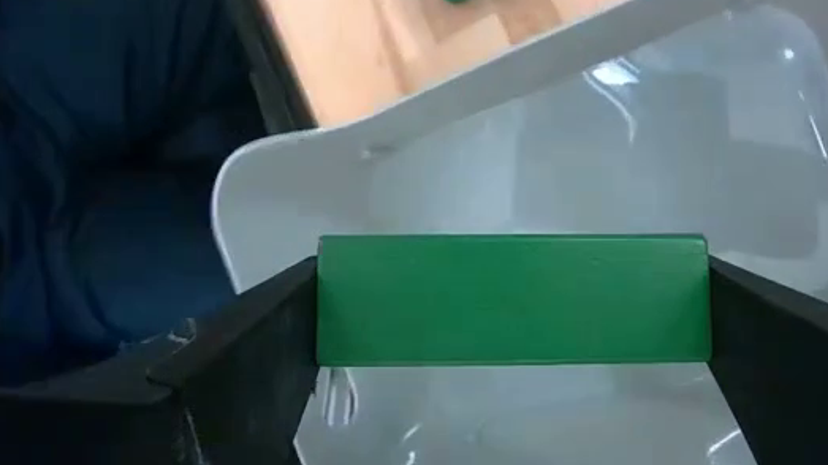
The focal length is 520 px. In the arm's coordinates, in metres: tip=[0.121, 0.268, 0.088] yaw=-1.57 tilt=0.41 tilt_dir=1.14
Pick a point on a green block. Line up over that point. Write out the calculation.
Green block: pixel (512, 301)
Spot straight below the gripper: (521, 281)
Offset right in the image: about 0.001 m
Offset up in the image: about 0.000 m
Image right, in the arm's axes = (cos(yaw), sin(yaw)) = (cos(-1.57), sin(-1.57)) = (0.001, -1.000)
Image up, in the arm's axes = (-sin(yaw), cos(yaw)) = (1.000, 0.001)
Move = offset right * image right + offset up * image up = 0.001 * (0.001, -1.000) + 0.000 * (1.000, 0.001) = (0.000, -0.001) m
Goal = tip + move = (0.121, 0.268) + (0.000, -0.001) = (0.121, 0.267) m
Length of the move = sqrt(0.000^2 + (-0.001)^2) = 0.001 m
Already lined up (within 0.02 m)? 0.001 < 0.02, so yes
